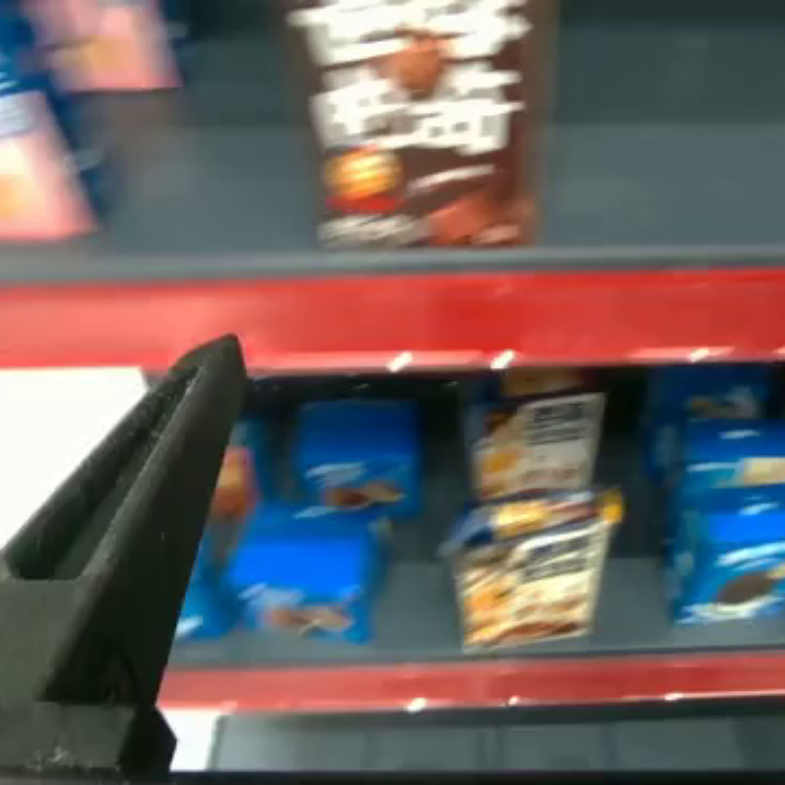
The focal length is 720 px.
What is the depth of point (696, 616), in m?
0.638
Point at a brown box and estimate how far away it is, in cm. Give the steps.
Location: (419, 121)
Endpoints: (312, 124), (533, 124)
Size in pixels = 533 - 312 = 221 px
True size: about 9.3 cm
Distance = focal length * true size / size in pixels = 720 * 9.3 / 221 = 30.3 cm
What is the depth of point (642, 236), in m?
0.322
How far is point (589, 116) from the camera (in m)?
0.393
